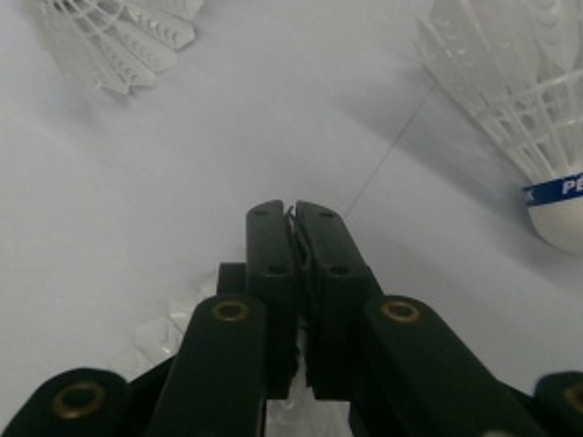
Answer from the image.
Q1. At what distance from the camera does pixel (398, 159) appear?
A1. 158 millimetres.

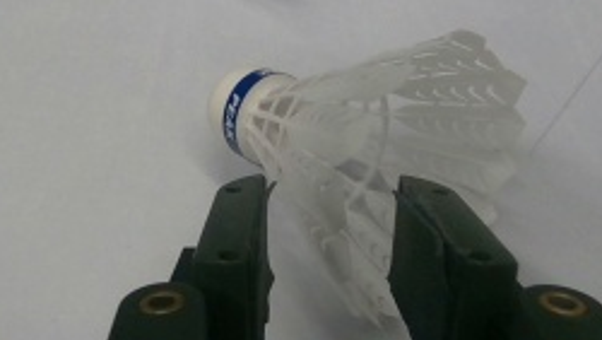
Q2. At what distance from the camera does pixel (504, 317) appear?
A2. 71 millimetres.

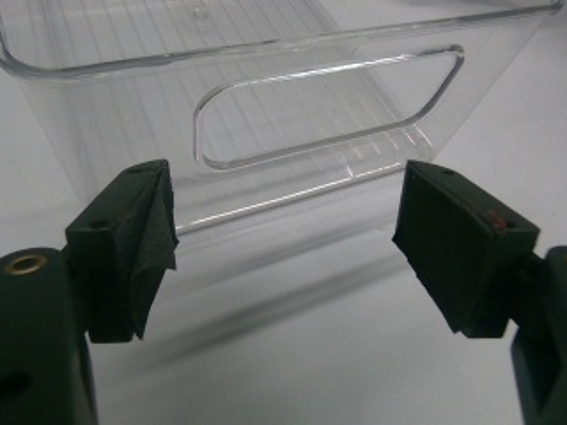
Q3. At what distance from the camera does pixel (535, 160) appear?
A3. 203 millimetres.

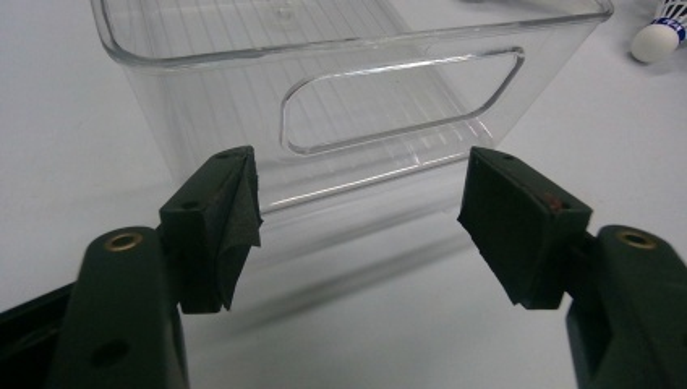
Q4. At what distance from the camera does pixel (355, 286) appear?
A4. 139 millimetres.

